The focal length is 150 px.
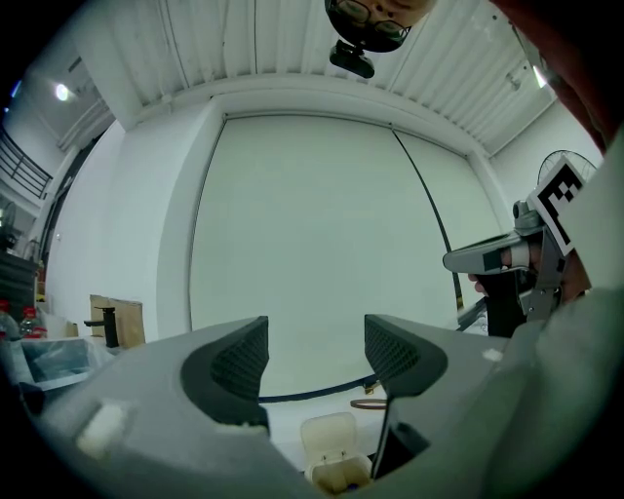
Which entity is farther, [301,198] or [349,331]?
[301,198]

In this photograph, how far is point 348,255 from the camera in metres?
0.781

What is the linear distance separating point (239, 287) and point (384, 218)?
0.933 m

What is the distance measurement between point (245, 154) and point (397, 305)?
1387 millimetres

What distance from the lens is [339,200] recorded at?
873mm

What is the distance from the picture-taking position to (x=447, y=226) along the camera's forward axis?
1.001m

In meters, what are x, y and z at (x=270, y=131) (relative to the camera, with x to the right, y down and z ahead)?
(-0.355, -0.937, 0.984)

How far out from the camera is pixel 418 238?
35.54 inches

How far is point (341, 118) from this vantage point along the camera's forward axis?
46.38 inches

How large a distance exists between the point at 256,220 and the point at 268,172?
353 mm

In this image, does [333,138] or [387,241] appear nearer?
[387,241]

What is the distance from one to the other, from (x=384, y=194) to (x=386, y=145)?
0.654m

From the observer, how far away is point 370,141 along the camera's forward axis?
3.704 feet

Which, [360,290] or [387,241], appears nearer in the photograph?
[360,290]

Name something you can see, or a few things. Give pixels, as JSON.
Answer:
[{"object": "bin", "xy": [336, 465]}]

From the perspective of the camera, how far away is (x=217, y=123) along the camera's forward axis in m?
0.889

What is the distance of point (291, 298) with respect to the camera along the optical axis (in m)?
0.676

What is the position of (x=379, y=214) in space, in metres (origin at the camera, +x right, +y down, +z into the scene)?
(0.422, -0.205, 0.893)
